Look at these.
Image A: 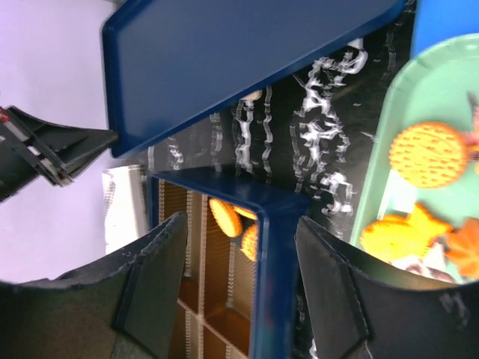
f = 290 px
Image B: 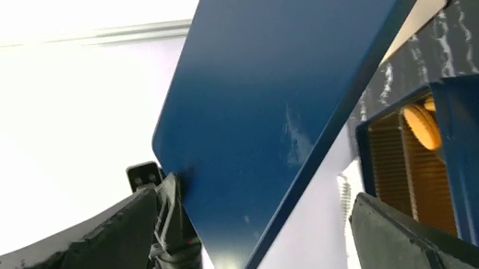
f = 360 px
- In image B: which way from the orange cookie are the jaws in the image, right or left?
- left
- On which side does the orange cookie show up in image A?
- right
